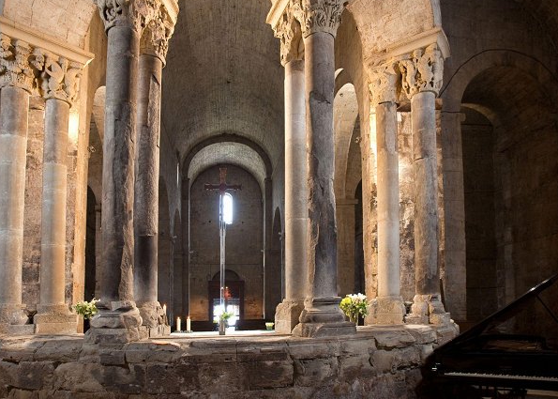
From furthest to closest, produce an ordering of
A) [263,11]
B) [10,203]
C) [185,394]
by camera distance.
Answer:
[263,11] > [10,203] > [185,394]

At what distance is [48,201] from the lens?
10.4m

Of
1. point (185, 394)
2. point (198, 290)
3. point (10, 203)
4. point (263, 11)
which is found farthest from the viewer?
point (198, 290)

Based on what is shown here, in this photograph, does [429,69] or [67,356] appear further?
[429,69]

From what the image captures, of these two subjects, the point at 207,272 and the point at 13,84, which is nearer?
the point at 13,84

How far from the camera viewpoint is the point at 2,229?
32.7ft

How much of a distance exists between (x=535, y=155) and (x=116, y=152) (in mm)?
11138

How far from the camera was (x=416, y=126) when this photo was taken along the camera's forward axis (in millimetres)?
10915

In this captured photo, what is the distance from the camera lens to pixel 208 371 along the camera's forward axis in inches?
268

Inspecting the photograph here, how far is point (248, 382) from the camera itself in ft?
22.6

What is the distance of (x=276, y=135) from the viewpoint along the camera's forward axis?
946 inches

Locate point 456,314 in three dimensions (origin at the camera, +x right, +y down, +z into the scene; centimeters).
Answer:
(353, 229, 1253)

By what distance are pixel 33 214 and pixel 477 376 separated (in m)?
7.54

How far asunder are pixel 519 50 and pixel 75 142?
32.2ft

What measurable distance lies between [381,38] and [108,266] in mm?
6469

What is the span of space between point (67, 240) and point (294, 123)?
14.9 feet

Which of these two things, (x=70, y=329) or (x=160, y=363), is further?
(x=70, y=329)

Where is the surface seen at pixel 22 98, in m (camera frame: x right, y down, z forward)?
(-4.24, -1.67, 10.29)

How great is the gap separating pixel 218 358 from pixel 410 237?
5.64 m

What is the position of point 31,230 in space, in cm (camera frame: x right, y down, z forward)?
(-421, 53, 1061)

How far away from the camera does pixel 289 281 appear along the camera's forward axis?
9.75 meters

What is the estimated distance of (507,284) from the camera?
17.0 m

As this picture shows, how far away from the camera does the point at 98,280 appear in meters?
16.1
